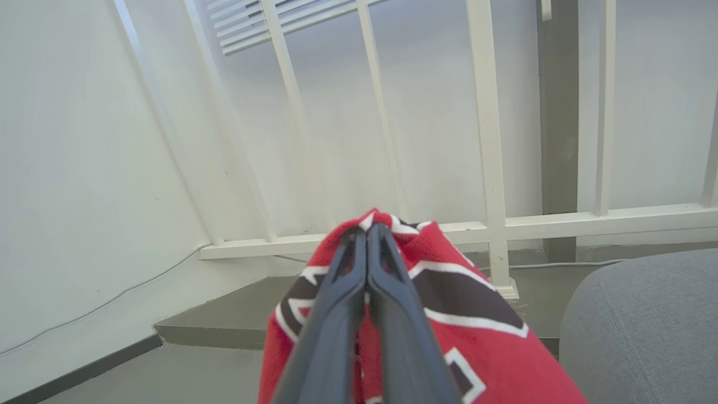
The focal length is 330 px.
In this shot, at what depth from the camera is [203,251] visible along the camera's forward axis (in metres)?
0.958

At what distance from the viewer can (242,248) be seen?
918mm

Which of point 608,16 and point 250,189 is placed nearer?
point 608,16

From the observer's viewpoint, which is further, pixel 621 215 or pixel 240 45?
pixel 240 45

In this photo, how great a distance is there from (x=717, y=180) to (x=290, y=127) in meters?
0.985

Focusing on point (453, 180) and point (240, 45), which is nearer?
point (240, 45)

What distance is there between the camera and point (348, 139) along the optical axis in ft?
3.191

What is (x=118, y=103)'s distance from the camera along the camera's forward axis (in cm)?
79.0

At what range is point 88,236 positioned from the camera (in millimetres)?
821

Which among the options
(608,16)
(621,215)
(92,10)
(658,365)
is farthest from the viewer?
(92,10)

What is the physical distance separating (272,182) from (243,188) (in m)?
0.122

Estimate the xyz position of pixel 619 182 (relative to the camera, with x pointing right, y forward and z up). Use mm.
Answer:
(657, 803, 48)

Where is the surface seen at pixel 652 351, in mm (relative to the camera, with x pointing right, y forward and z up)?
(272, 286, -138)

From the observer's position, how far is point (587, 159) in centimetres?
77.9

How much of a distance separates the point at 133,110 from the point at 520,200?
1.058 m

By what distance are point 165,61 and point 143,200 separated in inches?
14.68

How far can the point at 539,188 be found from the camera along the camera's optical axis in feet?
2.888

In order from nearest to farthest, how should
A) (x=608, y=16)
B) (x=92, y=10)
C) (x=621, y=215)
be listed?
(x=608, y=16), (x=621, y=215), (x=92, y=10)

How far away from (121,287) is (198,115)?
1.756 feet

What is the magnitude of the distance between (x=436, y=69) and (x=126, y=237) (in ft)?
3.109

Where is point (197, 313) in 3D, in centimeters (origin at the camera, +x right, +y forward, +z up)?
(-49.9, 97.9, -34.4)

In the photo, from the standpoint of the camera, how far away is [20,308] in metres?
0.774

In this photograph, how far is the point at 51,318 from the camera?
817mm
